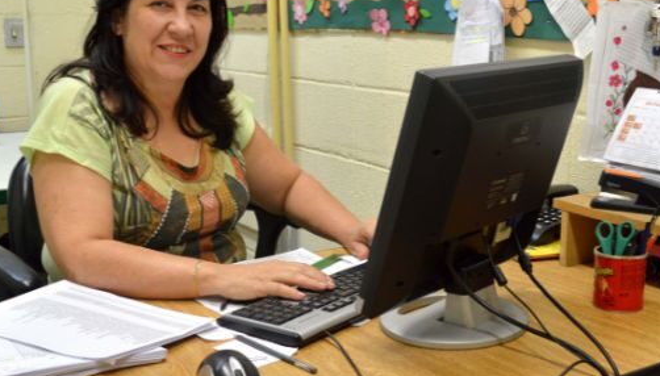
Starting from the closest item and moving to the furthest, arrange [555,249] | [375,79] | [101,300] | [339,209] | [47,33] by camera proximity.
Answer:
[101,300] < [555,249] < [339,209] < [375,79] < [47,33]

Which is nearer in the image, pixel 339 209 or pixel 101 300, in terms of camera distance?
pixel 101 300

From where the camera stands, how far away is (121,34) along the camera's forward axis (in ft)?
6.02

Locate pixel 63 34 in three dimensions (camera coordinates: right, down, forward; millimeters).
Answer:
(-1100, -631, 3693)

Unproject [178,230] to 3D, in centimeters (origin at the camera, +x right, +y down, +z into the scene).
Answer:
(-31, 9, 179)

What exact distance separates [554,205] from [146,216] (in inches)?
30.9

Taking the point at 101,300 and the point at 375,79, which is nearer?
the point at 101,300

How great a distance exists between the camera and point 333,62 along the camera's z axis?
2604 mm

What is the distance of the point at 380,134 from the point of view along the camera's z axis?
2.46 meters

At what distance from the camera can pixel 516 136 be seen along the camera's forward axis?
1172 millimetres

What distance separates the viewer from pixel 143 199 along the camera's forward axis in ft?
5.70

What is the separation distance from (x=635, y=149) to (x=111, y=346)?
39.4 inches

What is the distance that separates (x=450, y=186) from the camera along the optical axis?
3.61 feet

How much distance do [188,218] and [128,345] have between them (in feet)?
2.03

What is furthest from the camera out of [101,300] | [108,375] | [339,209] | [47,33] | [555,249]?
[47,33]

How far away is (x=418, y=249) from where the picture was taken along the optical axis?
1129 mm

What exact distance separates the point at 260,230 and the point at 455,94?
1.10 meters

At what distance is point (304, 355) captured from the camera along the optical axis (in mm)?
1219

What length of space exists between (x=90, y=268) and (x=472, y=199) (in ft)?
2.33

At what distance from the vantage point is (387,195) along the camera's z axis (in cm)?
108

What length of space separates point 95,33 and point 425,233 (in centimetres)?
103

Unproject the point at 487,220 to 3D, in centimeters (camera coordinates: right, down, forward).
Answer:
(21, 4, 121)
